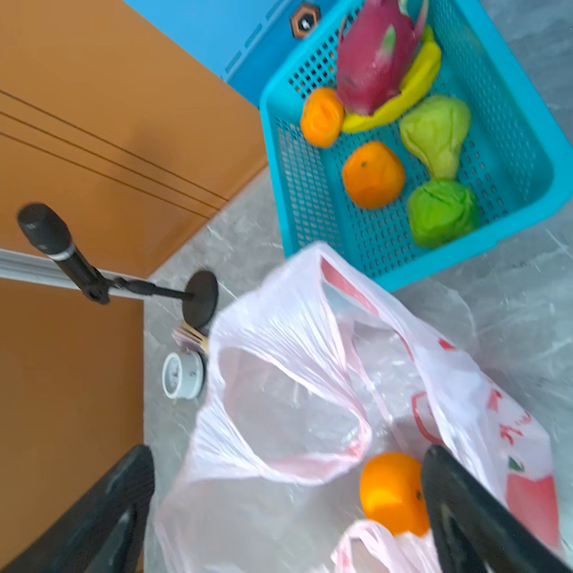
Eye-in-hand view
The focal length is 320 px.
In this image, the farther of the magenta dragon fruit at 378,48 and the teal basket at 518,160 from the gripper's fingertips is the magenta dragon fruit.
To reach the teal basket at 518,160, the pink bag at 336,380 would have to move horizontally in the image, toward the right.
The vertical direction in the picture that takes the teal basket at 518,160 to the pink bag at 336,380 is down.
